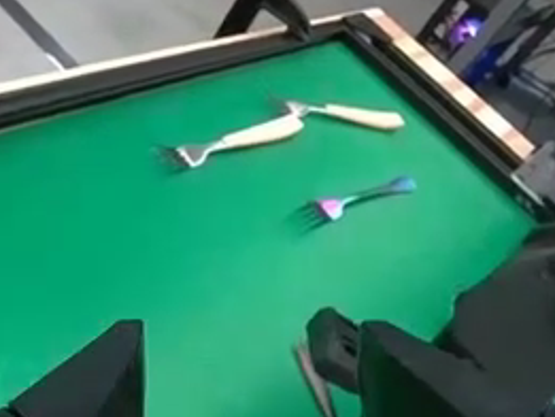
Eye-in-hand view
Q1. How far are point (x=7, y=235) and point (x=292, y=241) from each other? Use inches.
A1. Approximately 9.7 inches

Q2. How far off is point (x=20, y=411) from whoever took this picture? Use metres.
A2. Approximately 0.070 metres

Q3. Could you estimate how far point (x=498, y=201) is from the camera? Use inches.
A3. Approximately 33.5 inches

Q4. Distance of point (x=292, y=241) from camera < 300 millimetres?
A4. No

